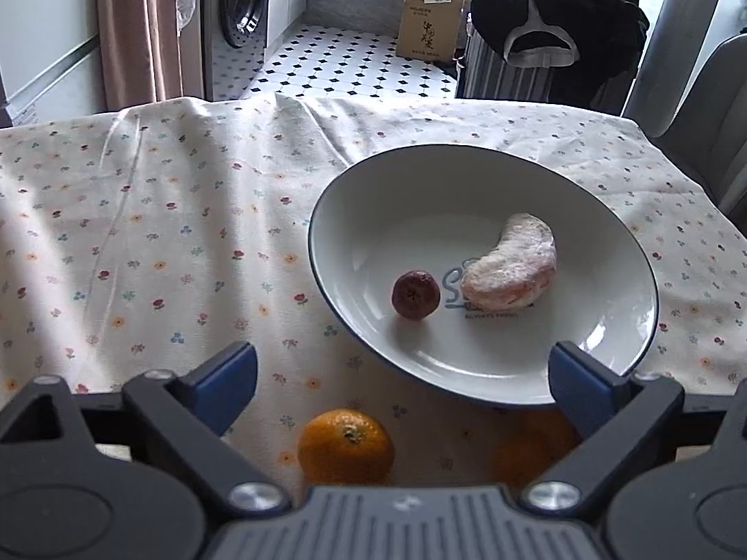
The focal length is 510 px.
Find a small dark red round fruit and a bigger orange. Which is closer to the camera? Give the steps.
Small dark red round fruit: at (417, 294), depth ≈ 26.9 cm
Bigger orange: at (344, 445), depth ≈ 19.0 cm
Depths: 19.0 < 26.9
Answer: bigger orange
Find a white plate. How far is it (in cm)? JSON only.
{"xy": [432, 207], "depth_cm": 34.4}
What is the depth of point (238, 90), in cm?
189.5
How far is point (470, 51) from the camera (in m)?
1.301
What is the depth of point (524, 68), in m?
1.195
